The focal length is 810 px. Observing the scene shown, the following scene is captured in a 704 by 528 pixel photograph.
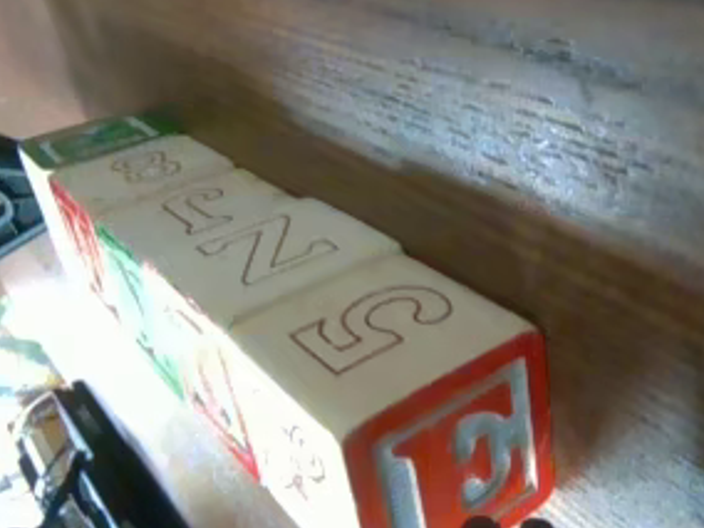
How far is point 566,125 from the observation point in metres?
0.082

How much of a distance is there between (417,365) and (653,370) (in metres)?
0.028

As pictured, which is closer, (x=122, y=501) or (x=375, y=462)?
(x=375, y=462)

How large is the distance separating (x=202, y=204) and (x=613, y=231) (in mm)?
92

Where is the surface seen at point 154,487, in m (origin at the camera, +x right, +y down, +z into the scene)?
(-0.113, 0.132, 0.506)

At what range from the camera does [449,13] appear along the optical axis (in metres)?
0.093

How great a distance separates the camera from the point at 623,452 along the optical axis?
9.4 centimetres

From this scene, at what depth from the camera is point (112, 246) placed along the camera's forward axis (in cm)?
15.5

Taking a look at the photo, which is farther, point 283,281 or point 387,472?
point 283,281

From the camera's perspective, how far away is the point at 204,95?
17.6cm

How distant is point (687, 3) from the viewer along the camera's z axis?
0.064 metres

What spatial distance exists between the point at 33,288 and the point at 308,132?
1.887 feet

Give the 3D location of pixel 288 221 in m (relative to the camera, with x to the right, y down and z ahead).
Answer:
(-0.010, -0.007, 0.141)

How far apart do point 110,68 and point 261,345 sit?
0.492 ft

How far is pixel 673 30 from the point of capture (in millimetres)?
66

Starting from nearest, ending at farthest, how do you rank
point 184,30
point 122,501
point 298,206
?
point 298,206
point 184,30
point 122,501

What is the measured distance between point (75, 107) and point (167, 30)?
0.120 meters

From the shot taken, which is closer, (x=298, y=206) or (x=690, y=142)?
(x=690, y=142)

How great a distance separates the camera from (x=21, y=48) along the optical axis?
33.7cm

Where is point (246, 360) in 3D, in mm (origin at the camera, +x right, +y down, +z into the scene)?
(-13, 12, 107)

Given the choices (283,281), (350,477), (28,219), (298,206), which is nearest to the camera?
(350,477)

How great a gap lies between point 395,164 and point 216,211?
0.149 feet

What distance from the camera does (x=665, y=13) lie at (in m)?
0.066
